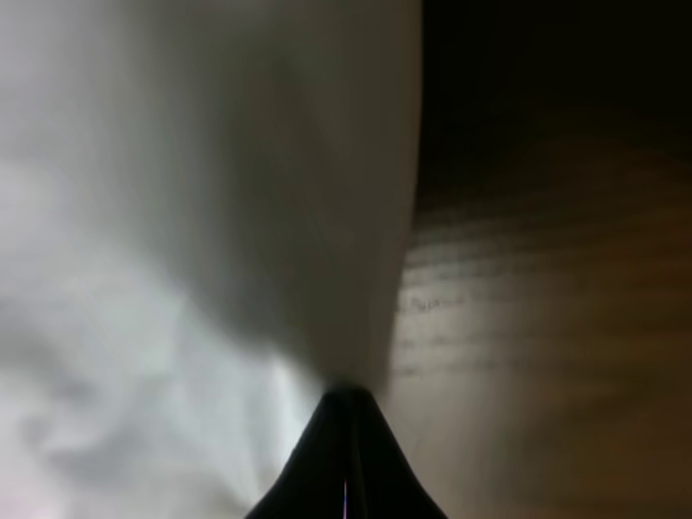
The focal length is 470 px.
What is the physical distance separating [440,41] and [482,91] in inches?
0.50

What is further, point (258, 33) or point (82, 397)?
point (82, 397)

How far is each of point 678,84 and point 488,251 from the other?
0.048 m

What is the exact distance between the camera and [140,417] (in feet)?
0.476

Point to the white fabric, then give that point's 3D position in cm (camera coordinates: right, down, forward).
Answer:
(120, 247), at (-5.7, -0.3, 11.8)

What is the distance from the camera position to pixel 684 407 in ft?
0.397

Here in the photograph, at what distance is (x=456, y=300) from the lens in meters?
0.115

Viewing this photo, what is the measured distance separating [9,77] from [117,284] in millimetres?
53

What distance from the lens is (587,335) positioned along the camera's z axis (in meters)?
0.114

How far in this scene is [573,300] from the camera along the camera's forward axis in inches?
4.35

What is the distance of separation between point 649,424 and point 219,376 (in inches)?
4.64

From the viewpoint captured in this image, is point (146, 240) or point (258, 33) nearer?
point (258, 33)

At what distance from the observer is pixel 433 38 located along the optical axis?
8.8cm

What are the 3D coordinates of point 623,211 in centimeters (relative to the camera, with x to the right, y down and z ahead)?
(5.9, -1.0, 9.9)

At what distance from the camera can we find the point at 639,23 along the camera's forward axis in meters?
0.083

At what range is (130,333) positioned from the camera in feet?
0.424

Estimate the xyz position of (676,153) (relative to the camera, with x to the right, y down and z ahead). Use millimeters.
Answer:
(66, -21, 92)

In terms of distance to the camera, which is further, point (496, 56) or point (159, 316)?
point (159, 316)
